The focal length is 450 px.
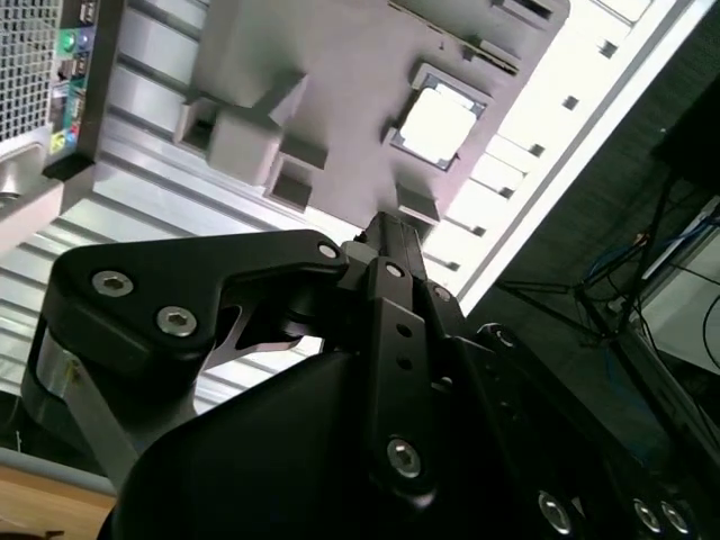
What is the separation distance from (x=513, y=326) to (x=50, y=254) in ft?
4.375

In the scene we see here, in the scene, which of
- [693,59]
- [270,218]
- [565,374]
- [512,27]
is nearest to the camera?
[512,27]

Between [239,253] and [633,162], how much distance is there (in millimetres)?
1350

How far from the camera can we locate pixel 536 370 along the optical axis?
0.371 feet

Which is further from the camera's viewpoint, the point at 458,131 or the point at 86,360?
the point at 458,131

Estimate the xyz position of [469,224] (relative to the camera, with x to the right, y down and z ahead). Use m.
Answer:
(0.095, -0.036, 0.380)

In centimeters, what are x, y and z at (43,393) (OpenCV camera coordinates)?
(-5.9, 2.4, 8.3)

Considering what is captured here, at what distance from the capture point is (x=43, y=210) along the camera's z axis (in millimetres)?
297

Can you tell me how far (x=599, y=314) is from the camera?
3.771 ft

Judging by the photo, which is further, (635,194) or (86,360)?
(635,194)

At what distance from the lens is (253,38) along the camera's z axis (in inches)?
11.93

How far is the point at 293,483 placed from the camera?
0.203 ft

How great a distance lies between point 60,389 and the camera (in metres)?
0.081

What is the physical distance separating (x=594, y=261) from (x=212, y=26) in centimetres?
133.5

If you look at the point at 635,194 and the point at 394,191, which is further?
the point at 635,194

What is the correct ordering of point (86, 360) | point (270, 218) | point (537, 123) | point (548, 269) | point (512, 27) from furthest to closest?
point (548, 269) → point (270, 218) → point (537, 123) → point (512, 27) → point (86, 360)

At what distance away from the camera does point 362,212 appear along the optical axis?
369 mm

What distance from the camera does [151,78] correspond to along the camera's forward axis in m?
0.324

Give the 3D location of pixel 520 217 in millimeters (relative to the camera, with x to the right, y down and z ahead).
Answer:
(136, -41, 374)

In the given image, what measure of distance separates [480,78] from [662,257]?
1015mm

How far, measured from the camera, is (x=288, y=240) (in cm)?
11.3

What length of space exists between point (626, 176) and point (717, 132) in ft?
0.690

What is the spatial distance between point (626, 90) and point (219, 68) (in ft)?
0.955
